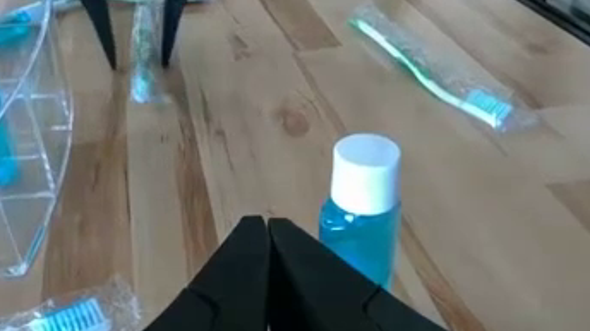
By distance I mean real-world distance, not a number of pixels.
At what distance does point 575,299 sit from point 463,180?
85 mm

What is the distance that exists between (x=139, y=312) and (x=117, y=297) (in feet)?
0.049

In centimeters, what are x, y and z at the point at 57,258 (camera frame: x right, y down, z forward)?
(-12.2, 4.8, 27.1)

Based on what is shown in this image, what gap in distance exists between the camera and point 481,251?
29.0 cm

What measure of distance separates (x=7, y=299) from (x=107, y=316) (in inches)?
2.04

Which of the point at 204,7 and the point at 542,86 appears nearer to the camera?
the point at 542,86

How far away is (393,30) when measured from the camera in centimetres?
46.4

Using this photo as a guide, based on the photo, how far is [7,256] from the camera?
0.882ft

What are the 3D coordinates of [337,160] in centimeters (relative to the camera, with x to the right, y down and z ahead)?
(1.4, -0.2, 20.8)

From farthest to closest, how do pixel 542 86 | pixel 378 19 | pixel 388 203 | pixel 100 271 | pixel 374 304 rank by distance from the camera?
pixel 378 19
pixel 542 86
pixel 100 271
pixel 388 203
pixel 374 304

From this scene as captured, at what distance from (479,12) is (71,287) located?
401 millimetres

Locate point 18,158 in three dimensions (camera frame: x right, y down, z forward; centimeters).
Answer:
(-17.4, -0.4, 32.7)

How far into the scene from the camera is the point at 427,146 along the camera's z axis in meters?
0.354

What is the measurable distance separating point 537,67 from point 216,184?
0.255m

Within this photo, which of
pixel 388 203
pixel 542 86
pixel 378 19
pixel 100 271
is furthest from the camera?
pixel 378 19

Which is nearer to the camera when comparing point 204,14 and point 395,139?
point 395,139

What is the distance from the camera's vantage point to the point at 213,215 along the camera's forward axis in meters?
0.300

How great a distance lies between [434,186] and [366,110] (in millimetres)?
79

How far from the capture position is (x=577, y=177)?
336mm

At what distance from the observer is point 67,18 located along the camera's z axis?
491 mm

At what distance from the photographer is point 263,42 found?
0.448m

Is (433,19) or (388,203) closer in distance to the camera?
(388,203)

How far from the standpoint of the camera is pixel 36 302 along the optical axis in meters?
0.249
